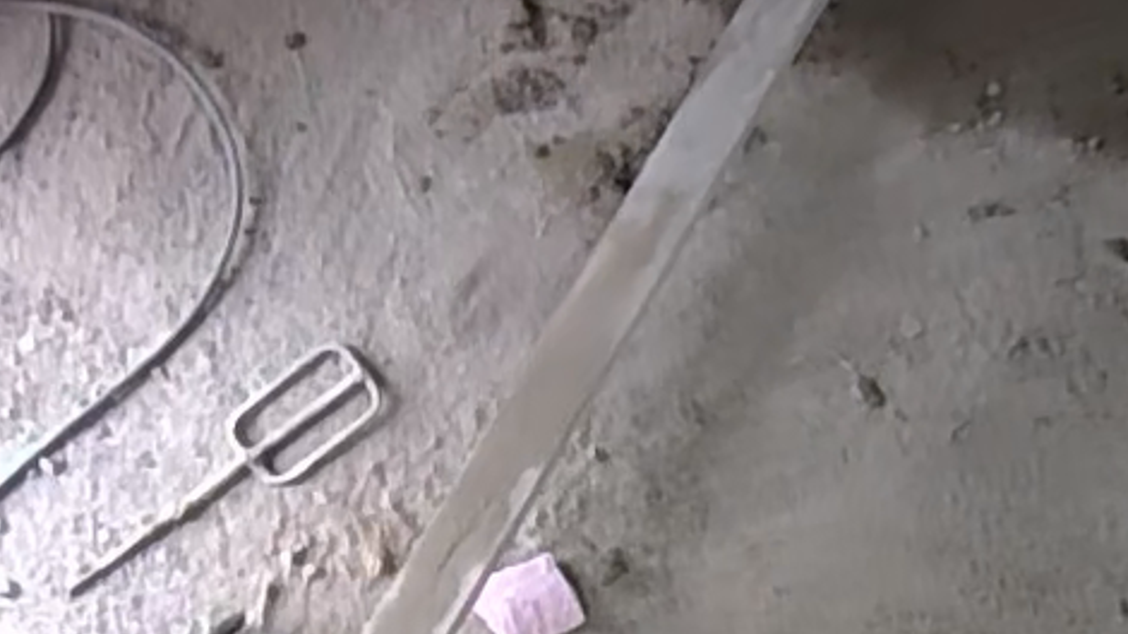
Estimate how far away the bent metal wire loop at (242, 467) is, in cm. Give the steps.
Endpoints: (70, 596), (374, 364)
Physical size ~ 25.8 cm
Apparent size = sqrt((374 - 70)**2 + (596 - 364)**2) = 382 px
Focal length ~ 1450 px
Distance = focal length * physical size / apparent size = 1450 * 25.8 / 382 = 97.9 cm
